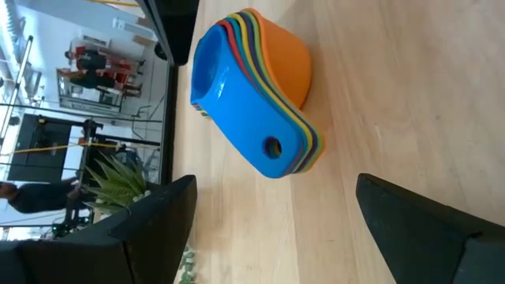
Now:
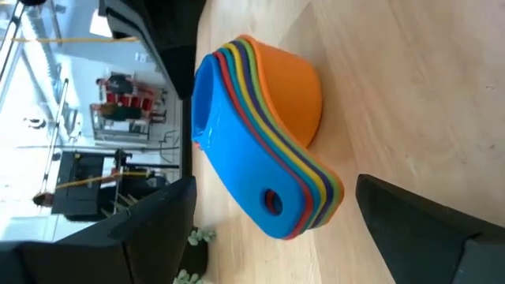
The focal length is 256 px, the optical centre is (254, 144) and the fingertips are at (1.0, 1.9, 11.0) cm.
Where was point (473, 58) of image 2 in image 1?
[434, 49]
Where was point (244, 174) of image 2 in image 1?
[248, 127]
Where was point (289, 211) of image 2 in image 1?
[286, 154]
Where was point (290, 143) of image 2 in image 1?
[287, 103]
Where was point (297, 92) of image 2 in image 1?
[292, 67]
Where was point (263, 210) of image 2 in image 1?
[264, 155]
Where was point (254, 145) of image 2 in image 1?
[260, 101]
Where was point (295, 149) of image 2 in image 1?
[291, 108]
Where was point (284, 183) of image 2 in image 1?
[284, 131]
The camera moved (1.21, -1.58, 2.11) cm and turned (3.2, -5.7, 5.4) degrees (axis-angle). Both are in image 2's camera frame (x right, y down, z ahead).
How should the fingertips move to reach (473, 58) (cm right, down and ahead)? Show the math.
Match in image 1: (434, 49)
Lens distortion: small, but the parallax is too slight for a reliable depth
Estimated depth: about 9.4 cm
Right of the camera: about 8.2 cm
Down from the camera: about -3.2 cm
Offset = (right, down, depth) - fingertips = (8.2, -3.2, 9.4) - (1.0, 1.9, 11.0) = (7.2, -5.1, -1.6) cm
If I closed now, would that point be between the fingertips? no
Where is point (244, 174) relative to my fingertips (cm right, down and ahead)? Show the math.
Match in image 1: (248, 127)
Lens distortion: small
Without the rotation = (248, 127) rotated by (-3.2, 5.7, -5.4) degrees = (273, 141)
Shift in y = 141 - 174 = -33 px
Pixels from centre = 141 - 144 = -3 px
Depth = (focal length * move down - pixels from centre * move ahead) / shift = (256 * (-1.58) - (-3) * 2.11) / (-33) = (-404.48 - (-6.33)) / (-33) = -398.15 / (-33) = 12.1 cm
Right of the camera = (x - centre x) * depth / focal length = (244 - 254) * 12.1 / 256 = -0.5 cm
Down from the camera = (y - centre y) * depth / focal length = (174 - 144) * 12.1 / 256 = 1.4 cm
Offset = (right, down, depth) - fingertips = (-0.5, 1.4, 12.1) - (1.0, 1.9, 11.0) = (-1.5, -0.5, 1.1) cm
If I closed now, would that point be between the fingertips? maybe
